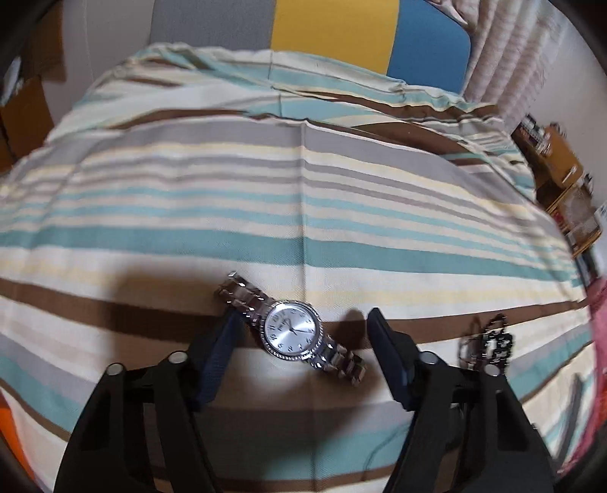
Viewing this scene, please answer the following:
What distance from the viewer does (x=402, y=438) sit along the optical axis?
0.094m

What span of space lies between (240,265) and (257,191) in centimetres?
5.6

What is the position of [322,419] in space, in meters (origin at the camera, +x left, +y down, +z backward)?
(-0.010, 0.084, -0.097)

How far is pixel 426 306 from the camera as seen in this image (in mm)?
140

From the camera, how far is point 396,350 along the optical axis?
0.272 ft

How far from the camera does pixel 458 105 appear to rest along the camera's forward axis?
0.573 m

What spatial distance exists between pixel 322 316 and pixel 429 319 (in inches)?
2.95

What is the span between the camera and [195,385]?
64mm

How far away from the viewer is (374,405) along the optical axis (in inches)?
4.11

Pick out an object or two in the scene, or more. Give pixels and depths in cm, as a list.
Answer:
- striped bedspread [303,212]: 15.4 cm
- silver watch [292,329]: 10.9 cm

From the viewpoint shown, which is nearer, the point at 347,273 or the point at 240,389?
the point at 240,389

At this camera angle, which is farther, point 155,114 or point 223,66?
point 223,66

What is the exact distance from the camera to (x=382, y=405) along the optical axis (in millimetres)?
105

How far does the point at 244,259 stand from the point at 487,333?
0.612 feet

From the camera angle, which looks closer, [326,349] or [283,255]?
[326,349]

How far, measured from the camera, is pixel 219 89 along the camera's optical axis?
26.5 cm

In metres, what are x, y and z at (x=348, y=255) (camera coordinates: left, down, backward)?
(-0.029, 0.001, -0.147)

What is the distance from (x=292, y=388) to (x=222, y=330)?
0.048m
